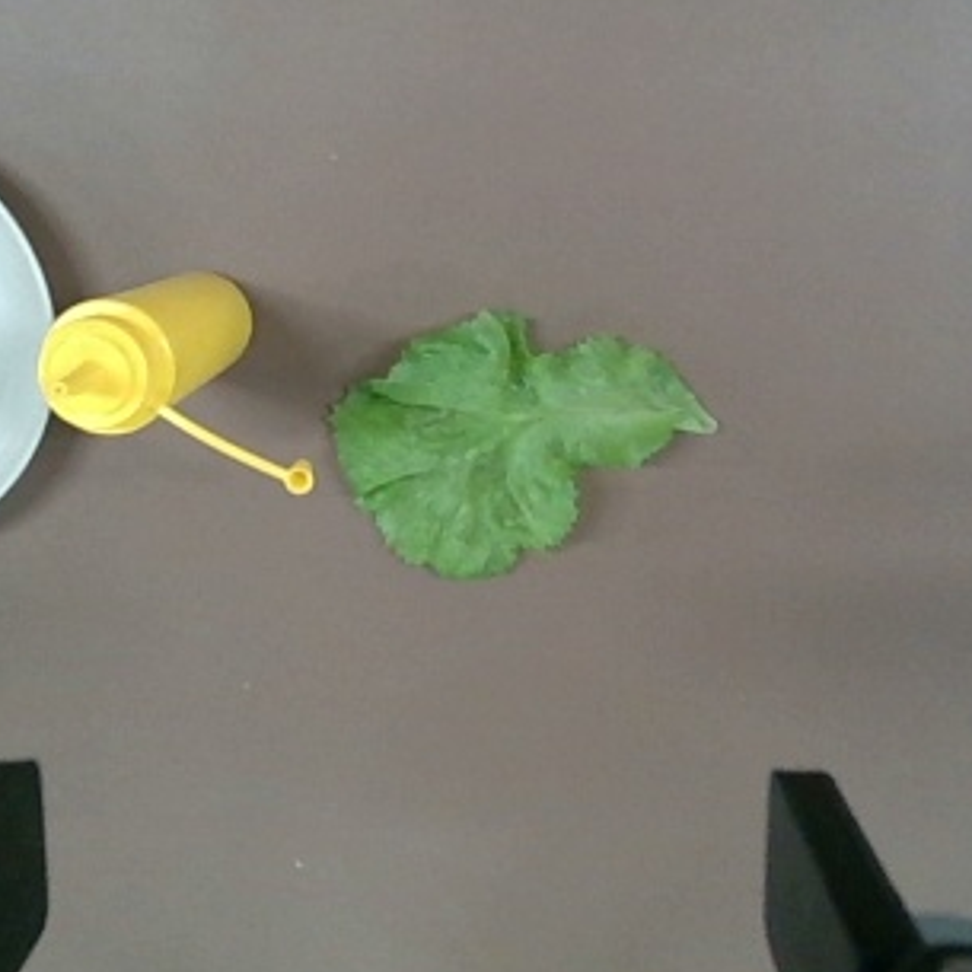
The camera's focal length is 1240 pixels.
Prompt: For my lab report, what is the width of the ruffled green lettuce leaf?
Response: about 14.1 cm

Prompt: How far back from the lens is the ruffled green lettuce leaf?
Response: about 55.5 cm

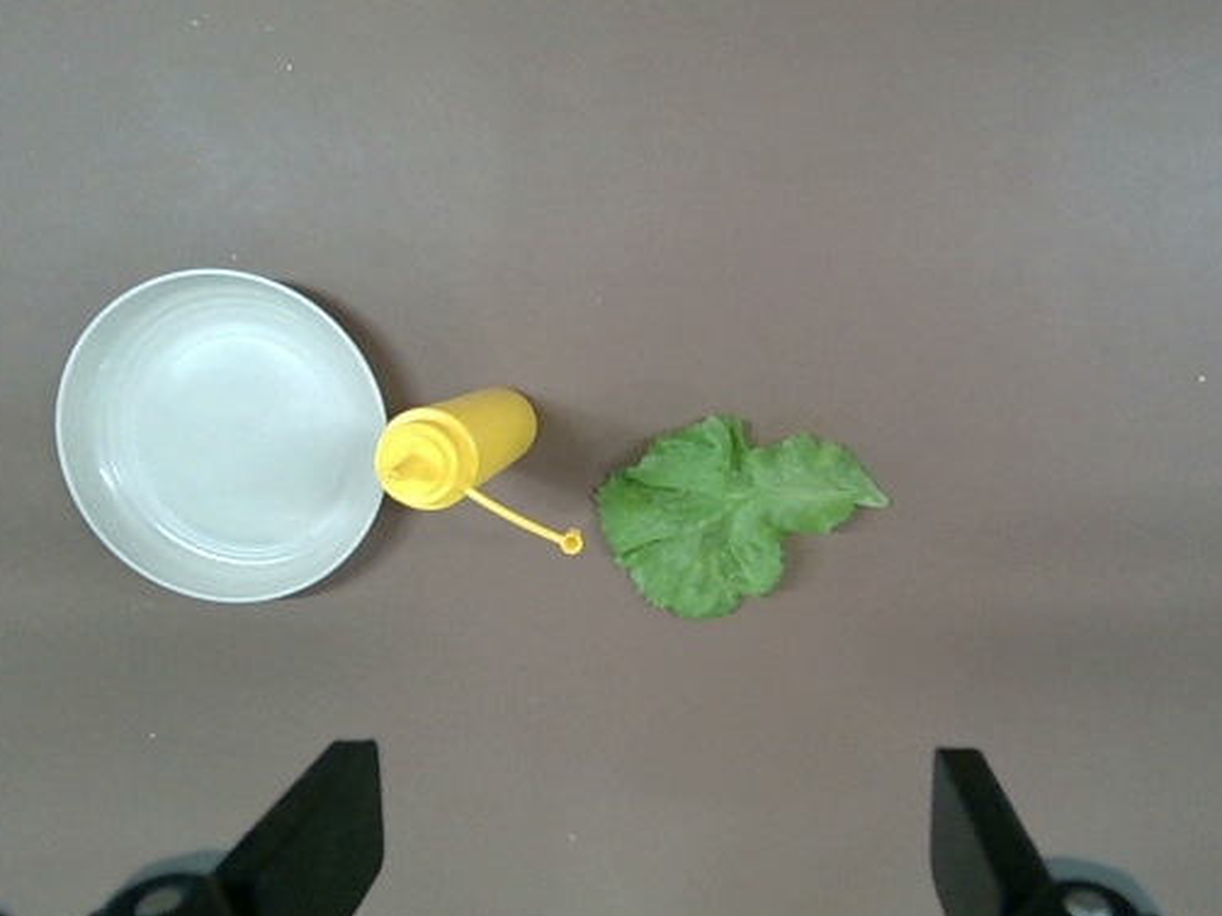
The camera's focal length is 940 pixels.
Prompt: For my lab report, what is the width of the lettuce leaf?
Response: about 14.1 cm

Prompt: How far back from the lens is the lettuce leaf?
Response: about 55.9 cm

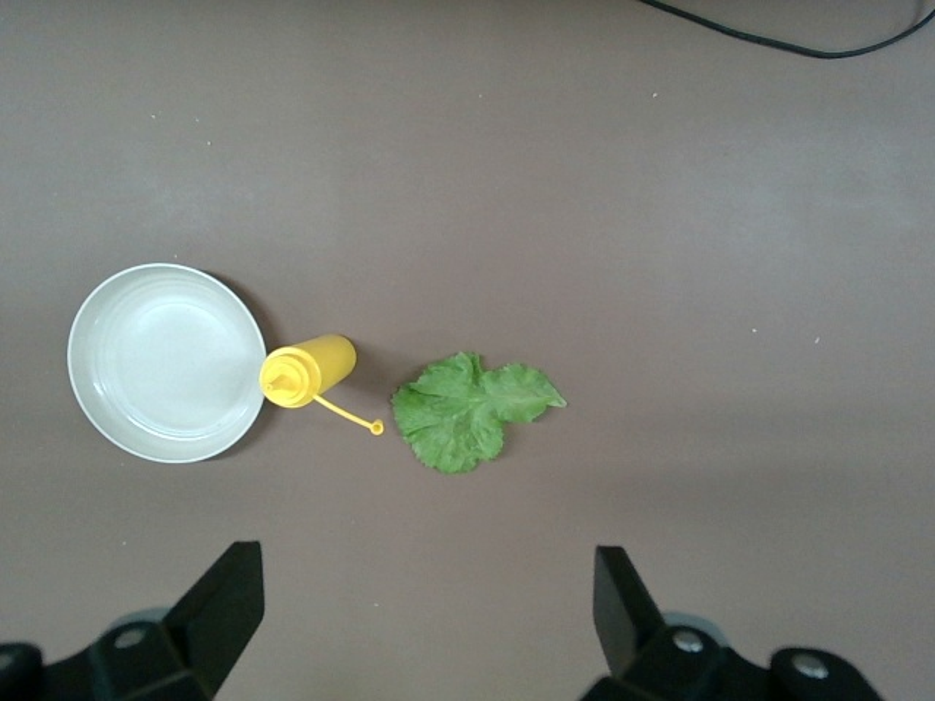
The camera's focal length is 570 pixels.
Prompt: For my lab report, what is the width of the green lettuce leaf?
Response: about 13.9 cm

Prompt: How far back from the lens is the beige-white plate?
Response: about 57.0 cm

